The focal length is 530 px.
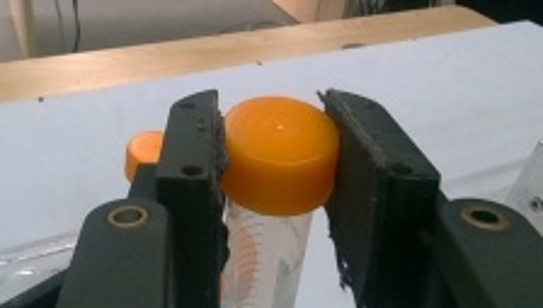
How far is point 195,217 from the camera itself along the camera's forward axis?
79mm

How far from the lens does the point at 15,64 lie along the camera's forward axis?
0.459 meters

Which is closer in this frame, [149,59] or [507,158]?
[507,158]

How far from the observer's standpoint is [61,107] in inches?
15.29

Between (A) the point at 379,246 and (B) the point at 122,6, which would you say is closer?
(A) the point at 379,246

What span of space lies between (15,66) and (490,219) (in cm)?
47.1

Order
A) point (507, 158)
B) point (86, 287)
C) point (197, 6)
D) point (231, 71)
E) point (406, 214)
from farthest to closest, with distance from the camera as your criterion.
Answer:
point (197, 6)
point (231, 71)
point (507, 158)
point (406, 214)
point (86, 287)

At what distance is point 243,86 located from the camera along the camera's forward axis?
456 mm

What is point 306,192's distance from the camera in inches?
3.85

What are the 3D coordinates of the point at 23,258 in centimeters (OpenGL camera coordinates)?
(-13.4, -5.6, -27.4)

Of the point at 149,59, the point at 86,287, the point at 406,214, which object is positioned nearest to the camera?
the point at 86,287

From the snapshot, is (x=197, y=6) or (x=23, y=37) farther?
(x=197, y=6)

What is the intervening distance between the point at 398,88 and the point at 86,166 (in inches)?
11.48

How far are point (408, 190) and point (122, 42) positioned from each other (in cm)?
193.3

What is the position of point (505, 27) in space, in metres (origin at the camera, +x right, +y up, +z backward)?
(0.279, 0.152, -0.656)

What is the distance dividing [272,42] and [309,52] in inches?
1.62

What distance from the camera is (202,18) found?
214.1cm

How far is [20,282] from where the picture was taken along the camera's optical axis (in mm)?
262

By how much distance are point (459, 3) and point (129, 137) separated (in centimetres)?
142.3

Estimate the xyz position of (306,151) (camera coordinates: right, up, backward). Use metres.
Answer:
(0.006, 0.001, -0.098)

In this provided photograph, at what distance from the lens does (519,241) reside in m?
0.071

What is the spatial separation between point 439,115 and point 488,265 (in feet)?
1.383

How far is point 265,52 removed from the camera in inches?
21.75
